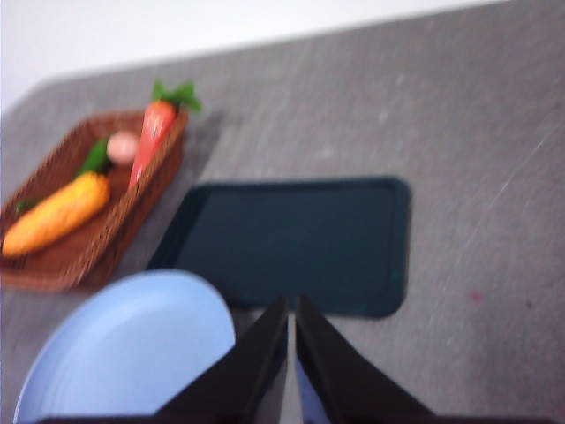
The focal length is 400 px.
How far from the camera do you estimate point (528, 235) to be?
1.120 ft

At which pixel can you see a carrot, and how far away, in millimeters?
[155, 132], 500 millimeters

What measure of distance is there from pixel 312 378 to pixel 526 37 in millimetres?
606

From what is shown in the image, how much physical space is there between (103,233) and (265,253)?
0.539 feet

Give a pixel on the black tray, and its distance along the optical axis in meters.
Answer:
(290, 244), 0.402 meters

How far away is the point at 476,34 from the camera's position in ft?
1.869

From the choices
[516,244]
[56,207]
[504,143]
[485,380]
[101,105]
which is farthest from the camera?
[101,105]

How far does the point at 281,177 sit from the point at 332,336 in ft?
1.284

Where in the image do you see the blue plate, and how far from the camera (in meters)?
(123, 345), 0.381 meters

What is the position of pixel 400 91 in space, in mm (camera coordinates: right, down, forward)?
(147, -158, 529)

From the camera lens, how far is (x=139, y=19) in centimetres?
79.3

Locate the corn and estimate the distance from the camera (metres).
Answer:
[55, 215], 0.477 metres

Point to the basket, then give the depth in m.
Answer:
[96, 257], 0.391 m

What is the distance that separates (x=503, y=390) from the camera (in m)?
0.270

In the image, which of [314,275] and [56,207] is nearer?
[314,275]

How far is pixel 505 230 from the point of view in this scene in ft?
1.148

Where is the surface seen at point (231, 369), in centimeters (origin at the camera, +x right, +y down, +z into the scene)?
(-1.1, 3.1, 7.9)

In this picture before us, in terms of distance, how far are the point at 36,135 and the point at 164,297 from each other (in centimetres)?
56.1

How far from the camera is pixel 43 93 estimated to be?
910mm

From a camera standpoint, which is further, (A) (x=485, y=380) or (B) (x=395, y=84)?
(B) (x=395, y=84)

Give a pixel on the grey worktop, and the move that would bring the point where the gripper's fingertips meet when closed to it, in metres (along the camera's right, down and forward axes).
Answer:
(458,132), offset (0.188, -0.117, 0.324)

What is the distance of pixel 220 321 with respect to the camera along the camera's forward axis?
36.2 cm

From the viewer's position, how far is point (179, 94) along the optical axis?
51.2 cm
